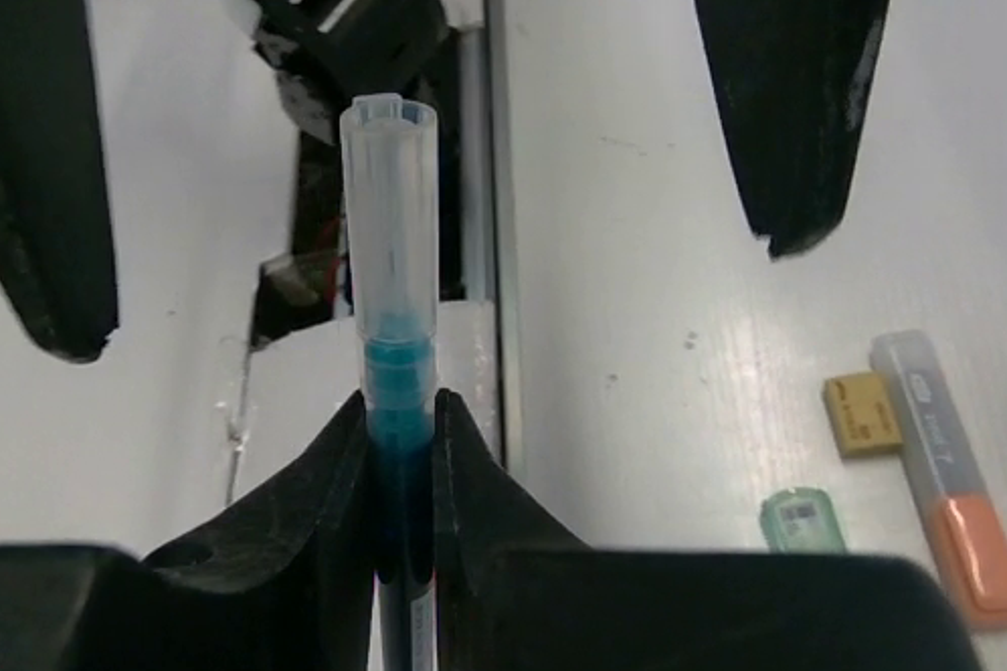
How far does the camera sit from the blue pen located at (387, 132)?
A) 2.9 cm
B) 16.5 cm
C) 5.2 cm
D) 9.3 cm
D) 9.3 cm
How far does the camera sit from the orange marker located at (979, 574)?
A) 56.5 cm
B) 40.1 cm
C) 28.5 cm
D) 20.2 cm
C) 28.5 cm
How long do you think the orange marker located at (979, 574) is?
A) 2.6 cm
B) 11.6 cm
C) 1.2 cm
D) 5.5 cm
B) 11.6 cm
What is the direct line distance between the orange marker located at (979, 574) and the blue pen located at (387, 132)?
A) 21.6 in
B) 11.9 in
B) 11.9 in
